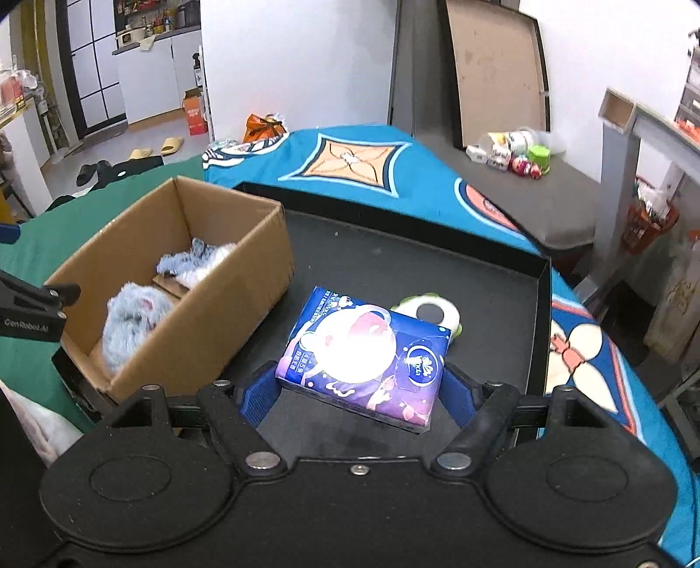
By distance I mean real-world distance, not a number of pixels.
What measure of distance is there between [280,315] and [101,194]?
51.7cm

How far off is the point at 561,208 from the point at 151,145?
2254 millimetres

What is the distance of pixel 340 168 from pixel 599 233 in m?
0.446

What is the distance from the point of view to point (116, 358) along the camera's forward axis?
17.4cm

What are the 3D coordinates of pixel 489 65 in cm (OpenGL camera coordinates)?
(31.6, 54.5, -61.6)

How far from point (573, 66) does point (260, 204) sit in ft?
2.884

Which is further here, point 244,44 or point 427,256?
point 244,44

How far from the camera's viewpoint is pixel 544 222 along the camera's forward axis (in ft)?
1.520

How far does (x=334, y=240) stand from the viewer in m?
0.372

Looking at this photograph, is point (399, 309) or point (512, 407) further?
point (399, 309)

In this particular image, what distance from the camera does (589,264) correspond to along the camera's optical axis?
1.728 feet

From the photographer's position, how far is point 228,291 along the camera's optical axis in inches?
8.50

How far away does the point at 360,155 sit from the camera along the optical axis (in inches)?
20.81

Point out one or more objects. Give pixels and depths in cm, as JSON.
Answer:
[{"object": "black tray", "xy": [540, 315], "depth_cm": 28.3}, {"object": "tissue pack", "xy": [365, 354], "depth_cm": 12.2}, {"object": "cardboard box", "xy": [245, 280], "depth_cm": 23.1}]

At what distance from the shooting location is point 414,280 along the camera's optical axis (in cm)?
33.0

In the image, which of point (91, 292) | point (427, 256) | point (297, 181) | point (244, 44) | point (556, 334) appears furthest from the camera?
point (244, 44)

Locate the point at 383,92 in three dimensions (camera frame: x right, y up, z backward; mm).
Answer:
(121, 1010, -1467)

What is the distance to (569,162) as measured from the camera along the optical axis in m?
0.715
